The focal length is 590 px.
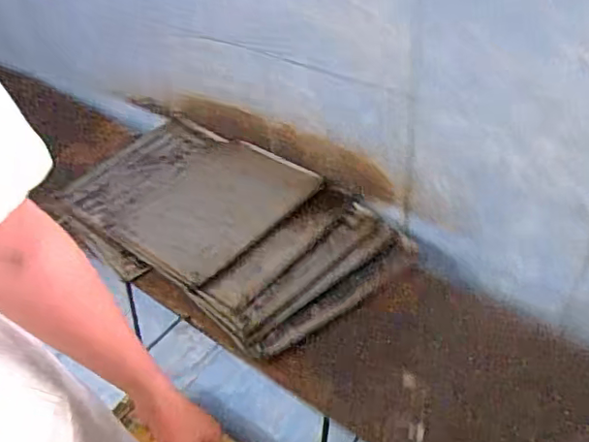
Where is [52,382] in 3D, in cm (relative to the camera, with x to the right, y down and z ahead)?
(-26.7, 17.8, 65.4)

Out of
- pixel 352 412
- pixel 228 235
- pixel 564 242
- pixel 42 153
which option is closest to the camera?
pixel 42 153

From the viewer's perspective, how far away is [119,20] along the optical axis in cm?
156.0

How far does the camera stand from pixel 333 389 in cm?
114.3

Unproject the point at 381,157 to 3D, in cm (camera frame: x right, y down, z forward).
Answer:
(20.7, -15.2, 141.7)

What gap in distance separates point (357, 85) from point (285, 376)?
0.645 m

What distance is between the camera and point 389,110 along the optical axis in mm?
1322

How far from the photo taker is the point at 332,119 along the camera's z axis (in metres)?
1.429

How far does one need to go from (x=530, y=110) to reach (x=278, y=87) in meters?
0.581

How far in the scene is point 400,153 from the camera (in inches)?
54.48

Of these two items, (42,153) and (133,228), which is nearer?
(42,153)

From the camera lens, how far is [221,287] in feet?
4.212

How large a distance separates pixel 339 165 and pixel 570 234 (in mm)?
563

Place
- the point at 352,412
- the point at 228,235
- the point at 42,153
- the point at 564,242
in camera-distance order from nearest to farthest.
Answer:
the point at 42,153, the point at 352,412, the point at 564,242, the point at 228,235

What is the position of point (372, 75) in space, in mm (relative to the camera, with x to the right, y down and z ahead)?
(168, -314, 1277)

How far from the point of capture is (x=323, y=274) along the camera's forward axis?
1284 millimetres

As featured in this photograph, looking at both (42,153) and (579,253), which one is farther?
(579,253)

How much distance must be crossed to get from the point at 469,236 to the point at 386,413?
19.07 inches

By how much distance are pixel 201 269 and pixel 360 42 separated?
61.1cm

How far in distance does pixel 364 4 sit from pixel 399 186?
17.81 inches

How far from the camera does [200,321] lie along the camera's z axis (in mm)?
1267

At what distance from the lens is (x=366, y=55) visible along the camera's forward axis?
125.0 centimetres
